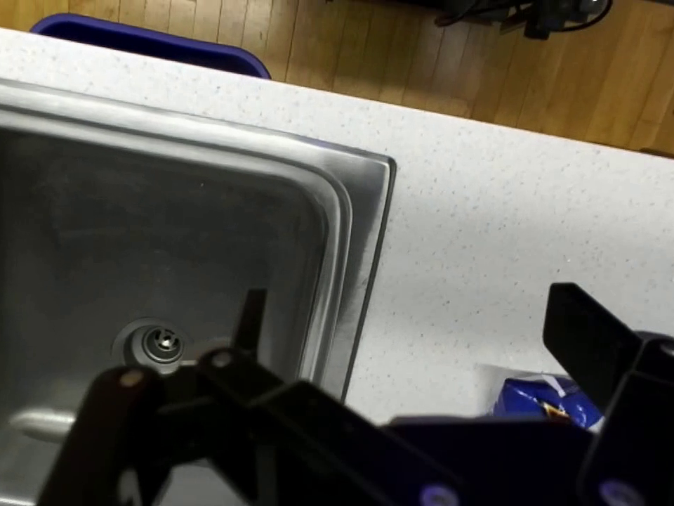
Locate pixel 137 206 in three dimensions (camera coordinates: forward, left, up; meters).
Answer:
(0.586, 0.233, 0.054)

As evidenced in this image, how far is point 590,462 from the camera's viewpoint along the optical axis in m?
0.077

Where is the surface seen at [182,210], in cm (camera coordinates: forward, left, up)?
(58.9, 18.1, 5.0)

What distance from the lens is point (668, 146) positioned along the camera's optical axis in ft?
4.440

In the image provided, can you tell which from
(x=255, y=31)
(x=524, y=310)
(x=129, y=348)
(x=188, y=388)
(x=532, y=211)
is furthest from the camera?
(x=255, y=31)

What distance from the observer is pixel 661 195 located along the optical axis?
469 millimetres

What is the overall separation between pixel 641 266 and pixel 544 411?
0.534ft

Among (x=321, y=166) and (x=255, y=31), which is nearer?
(x=321, y=166)

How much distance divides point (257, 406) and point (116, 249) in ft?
1.872

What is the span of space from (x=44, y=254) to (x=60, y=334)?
108mm

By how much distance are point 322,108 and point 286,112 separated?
3.1 centimetres

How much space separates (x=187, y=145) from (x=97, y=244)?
23.7 centimetres

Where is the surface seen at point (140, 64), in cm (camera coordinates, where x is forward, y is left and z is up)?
(41.7, 16.4, 15.7)

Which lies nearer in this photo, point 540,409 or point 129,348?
point 540,409

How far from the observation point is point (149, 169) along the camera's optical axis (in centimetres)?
57.1

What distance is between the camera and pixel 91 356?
2.138ft

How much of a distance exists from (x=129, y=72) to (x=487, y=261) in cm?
35.6

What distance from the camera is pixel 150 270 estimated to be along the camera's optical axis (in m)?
0.615

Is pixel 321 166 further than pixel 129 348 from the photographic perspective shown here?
No

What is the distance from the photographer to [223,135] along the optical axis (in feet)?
1.428

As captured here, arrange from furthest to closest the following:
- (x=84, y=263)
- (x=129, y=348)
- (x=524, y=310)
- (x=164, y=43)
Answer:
1. (x=164, y=43)
2. (x=129, y=348)
3. (x=84, y=263)
4. (x=524, y=310)

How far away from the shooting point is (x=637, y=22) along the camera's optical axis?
4.110ft

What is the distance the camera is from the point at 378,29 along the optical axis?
1240 mm
